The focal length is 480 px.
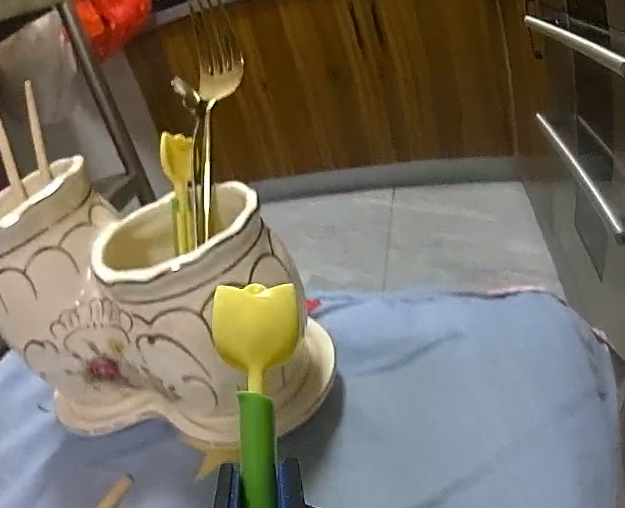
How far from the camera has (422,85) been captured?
56.27 inches

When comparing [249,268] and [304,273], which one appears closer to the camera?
[249,268]

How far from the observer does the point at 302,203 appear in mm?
1713

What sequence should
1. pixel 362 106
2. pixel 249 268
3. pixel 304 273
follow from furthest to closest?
pixel 362 106
pixel 304 273
pixel 249 268

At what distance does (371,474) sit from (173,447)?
4.46 inches

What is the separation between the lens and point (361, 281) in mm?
1242

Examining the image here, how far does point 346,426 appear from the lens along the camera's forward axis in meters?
0.234

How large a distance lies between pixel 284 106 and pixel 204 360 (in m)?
1.468

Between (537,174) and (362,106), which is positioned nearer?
(537,174)

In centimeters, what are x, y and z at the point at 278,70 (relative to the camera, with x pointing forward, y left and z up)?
(148.5, 9.7, 60.2)

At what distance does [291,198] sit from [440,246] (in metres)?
0.642

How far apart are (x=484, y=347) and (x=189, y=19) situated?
150.9 cm

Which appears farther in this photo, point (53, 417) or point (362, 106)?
point (362, 106)

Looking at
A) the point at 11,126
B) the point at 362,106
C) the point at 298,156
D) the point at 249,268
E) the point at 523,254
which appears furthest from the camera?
the point at 298,156

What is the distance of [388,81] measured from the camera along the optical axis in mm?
1445

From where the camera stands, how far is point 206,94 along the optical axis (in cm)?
23.3

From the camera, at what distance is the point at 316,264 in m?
1.362

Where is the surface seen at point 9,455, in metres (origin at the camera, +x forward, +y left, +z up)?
(0.254, 0.203, -0.126)

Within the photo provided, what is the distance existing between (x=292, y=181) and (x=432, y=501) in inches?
61.79

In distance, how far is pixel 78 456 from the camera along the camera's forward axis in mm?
248

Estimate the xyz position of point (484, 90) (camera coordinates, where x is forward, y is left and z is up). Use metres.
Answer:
(1.391, -0.537, 0.532)

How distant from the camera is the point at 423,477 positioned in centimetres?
19.9

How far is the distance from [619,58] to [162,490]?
0.577 meters
